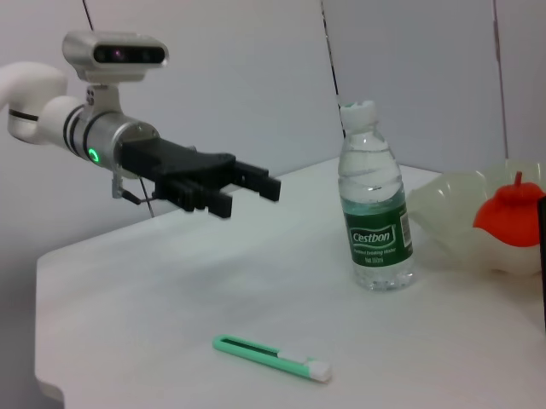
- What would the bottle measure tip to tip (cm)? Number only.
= 17.7
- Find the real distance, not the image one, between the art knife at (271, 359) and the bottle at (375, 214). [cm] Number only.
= 15.8
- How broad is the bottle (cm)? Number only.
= 5.8
